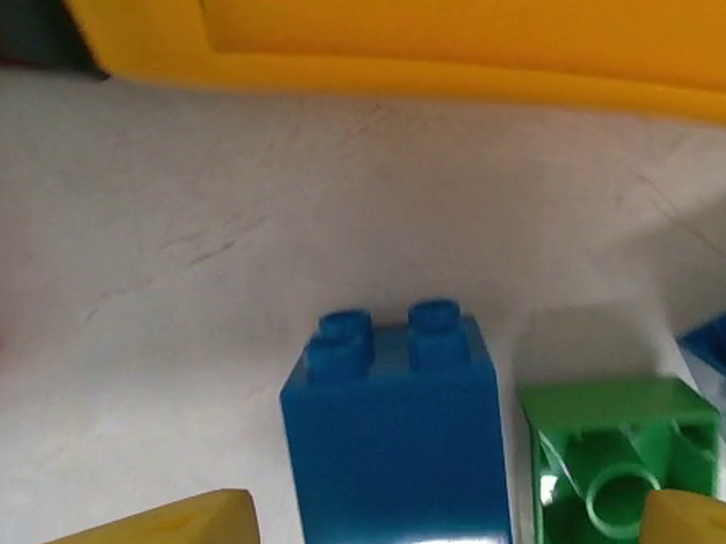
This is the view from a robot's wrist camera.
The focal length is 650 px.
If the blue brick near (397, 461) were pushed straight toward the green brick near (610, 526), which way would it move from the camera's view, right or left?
Right.
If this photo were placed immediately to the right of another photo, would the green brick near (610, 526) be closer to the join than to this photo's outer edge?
No.
